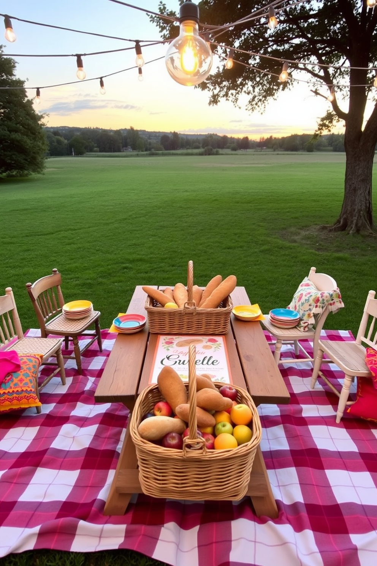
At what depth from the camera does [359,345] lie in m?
3.34

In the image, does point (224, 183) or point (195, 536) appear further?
point (224, 183)

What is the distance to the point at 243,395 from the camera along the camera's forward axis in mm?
1979

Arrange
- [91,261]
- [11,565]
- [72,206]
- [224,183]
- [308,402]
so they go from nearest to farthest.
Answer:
[11,565] < [308,402] < [91,261] < [72,206] < [224,183]

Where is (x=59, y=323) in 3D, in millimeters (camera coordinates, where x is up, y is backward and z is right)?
(-450, -3766, -1434)

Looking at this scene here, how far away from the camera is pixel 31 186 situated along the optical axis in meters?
22.2

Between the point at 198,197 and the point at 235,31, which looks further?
the point at 198,197

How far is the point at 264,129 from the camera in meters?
31.0

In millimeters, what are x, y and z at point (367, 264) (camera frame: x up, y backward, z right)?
(404, -7281, 3844)

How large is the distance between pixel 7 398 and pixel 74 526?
1.27 m

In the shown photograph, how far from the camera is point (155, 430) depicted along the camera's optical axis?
5.59 ft

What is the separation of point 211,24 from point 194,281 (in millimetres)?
6269

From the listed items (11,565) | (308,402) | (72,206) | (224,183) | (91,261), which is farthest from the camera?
(224,183)

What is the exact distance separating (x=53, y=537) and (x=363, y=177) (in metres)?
9.61

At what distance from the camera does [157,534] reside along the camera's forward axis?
6.68 ft

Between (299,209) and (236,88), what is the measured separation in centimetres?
479

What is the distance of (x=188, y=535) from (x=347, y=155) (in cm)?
949

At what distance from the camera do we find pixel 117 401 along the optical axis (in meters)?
2.17

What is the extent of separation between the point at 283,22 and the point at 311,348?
8.26m

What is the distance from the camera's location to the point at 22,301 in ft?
18.9

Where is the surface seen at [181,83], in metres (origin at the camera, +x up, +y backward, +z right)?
(1.57, -2.68, -0.06)

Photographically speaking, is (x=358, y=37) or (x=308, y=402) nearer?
(x=308, y=402)

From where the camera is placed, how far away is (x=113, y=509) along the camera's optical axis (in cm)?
214
